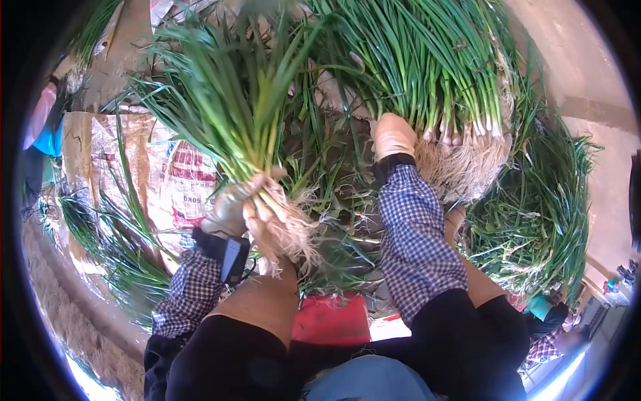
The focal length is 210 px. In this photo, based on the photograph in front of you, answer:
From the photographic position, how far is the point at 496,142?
0.918 ft

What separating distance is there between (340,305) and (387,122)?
468 mm

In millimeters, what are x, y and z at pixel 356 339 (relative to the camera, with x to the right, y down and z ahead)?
(52, 316, 389)

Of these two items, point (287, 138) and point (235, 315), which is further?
point (287, 138)

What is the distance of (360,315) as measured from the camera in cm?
48.7

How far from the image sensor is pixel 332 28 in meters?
0.340

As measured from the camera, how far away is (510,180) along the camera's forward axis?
1.657ft

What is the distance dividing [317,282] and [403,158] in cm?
34.6

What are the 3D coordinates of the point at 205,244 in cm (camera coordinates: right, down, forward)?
(-18.7, 6.4, 25.3)

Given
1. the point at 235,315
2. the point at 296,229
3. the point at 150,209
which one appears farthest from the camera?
the point at 150,209

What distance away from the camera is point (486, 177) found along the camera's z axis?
347mm

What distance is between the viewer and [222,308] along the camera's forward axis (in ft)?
0.666

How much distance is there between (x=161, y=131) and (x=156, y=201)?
17.5cm

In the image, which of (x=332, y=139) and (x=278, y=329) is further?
(x=332, y=139)

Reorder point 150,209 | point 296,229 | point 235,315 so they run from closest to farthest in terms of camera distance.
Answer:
point 235,315 → point 296,229 → point 150,209

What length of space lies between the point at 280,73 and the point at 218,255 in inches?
12.47

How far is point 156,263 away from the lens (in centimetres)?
42.8

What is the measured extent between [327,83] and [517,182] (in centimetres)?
67.1

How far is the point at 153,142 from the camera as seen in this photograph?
0.348 m

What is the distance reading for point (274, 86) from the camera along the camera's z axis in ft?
0.996

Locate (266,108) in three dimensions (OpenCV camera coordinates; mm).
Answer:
(-109, -151, 300)

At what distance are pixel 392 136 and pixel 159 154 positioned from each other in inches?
21.21

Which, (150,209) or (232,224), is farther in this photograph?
(150,209)
